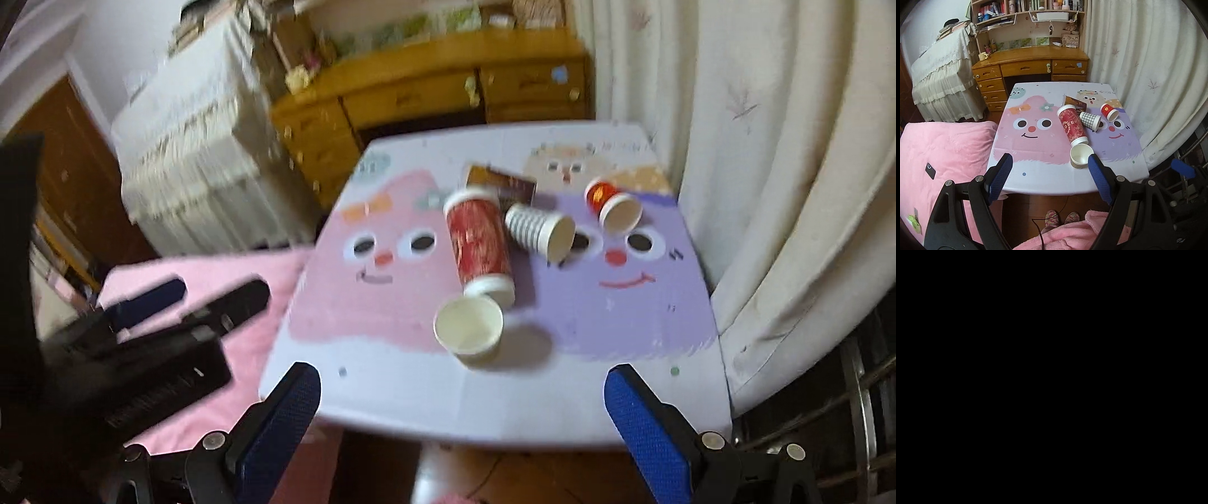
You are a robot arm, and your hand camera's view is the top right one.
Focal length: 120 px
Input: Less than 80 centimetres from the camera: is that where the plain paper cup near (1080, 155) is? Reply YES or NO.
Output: YES
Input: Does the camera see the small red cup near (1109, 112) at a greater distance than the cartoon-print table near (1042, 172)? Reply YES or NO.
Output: YES
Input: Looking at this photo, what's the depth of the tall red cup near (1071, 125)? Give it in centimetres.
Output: Roughly 46.3 centimetres.
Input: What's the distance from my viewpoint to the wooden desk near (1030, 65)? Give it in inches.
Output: That's 45.2 inches.
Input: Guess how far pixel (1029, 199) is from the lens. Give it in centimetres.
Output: Roughly 92.3 centimetres.
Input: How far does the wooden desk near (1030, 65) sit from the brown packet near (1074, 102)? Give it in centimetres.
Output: Straight line: 84.4 centimetres.
